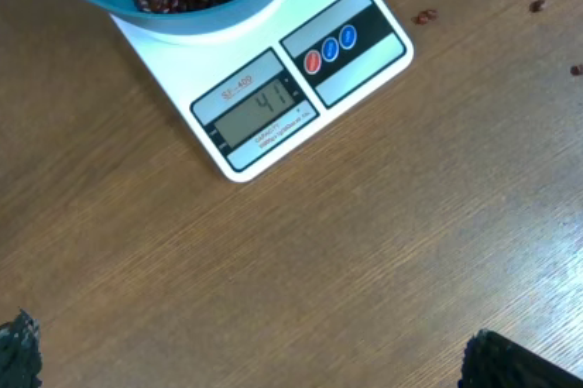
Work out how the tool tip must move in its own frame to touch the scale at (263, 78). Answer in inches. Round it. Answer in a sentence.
The scale is 0 inches to the right, 0 inches up and 9 inches forward.
